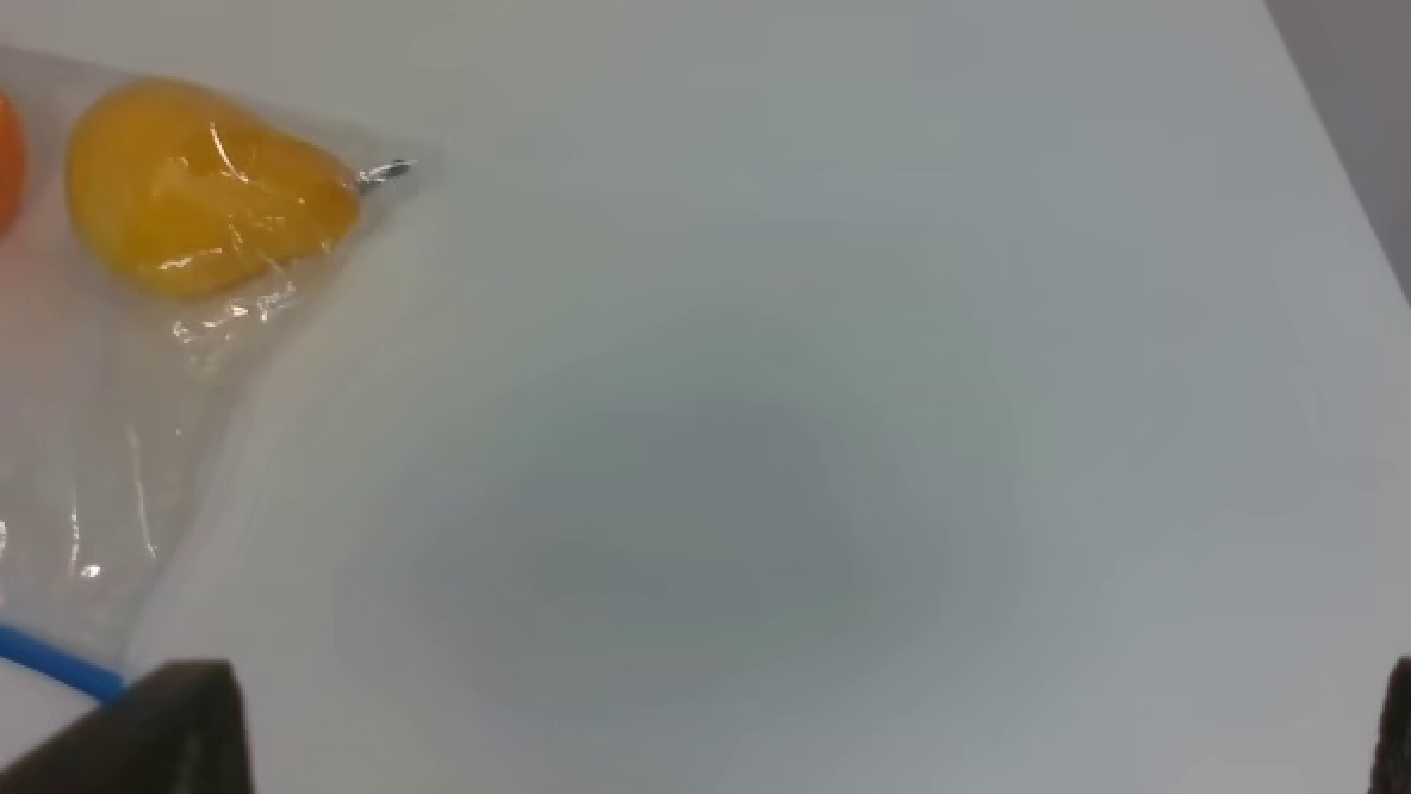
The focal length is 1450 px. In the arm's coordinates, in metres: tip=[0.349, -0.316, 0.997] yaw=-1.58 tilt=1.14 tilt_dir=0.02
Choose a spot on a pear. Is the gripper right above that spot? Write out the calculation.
Pear: at (203, 187)
Spot straight below the gripper: below the image
Error right in the image ≈ -0.182 m
Error up in the image ≈ 0.311 m
Image right, in the arm's axes = (cos(yaw), sin(yaw)) = (cos(-1.58), sin(-1.58)) = (-0.009, -1.000)
Image up, in the arm's axes = (-sin(yaw), cos(yaw)) = (1.000, -0.009)
Move = error right × image right + error up × image up = -0.182 × (-0.009, -1.000) + 0.311 × (1.000, -0.009) = (0.313, 0.179) m
New position = tip + move = (0.349, -0.316) + (0.313, 0.179) = (0.662, -0.137) m
Length of the move = √(0.313² + 0.179²) = 0.361 m
Lined up (within 0.02 m)? 0.361 ≥ 0.02, so no
